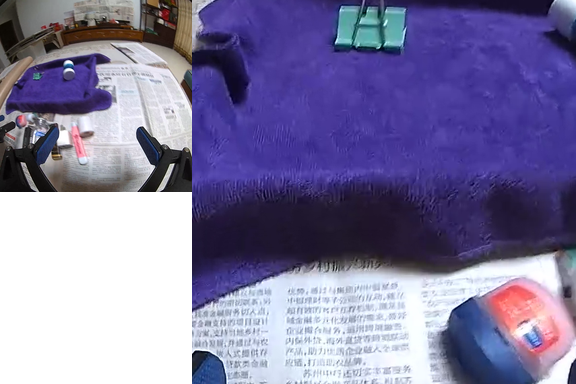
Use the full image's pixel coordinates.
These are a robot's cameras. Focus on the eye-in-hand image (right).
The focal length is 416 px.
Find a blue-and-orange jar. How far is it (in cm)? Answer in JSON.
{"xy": [509, 343], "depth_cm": 12.2}
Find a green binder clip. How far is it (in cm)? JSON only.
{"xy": [371, 30], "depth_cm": 23.1}
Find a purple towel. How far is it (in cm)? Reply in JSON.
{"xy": [438, 134], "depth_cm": 19.5}
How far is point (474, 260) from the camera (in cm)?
16.0
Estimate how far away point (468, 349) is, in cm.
12.7
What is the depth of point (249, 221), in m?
0.137
